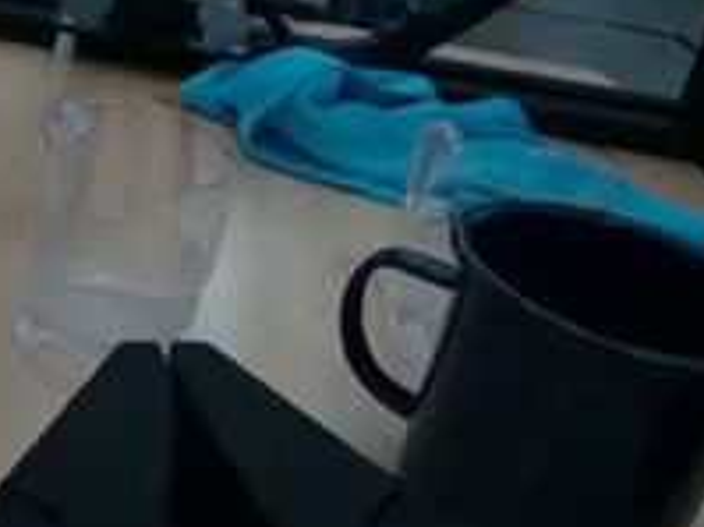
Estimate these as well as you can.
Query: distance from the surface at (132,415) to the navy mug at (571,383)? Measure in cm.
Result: Roughly 27 cm.
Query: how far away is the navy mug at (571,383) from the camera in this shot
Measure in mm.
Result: I'd estimate 340 mm.
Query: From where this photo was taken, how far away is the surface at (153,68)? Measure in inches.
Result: Depth: 29 in.
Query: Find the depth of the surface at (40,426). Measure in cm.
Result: I'd estimate 37 cm.
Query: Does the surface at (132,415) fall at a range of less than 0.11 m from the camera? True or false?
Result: True.
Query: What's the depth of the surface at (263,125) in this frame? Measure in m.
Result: The surface at (263,125) sits about 0.65 m away.
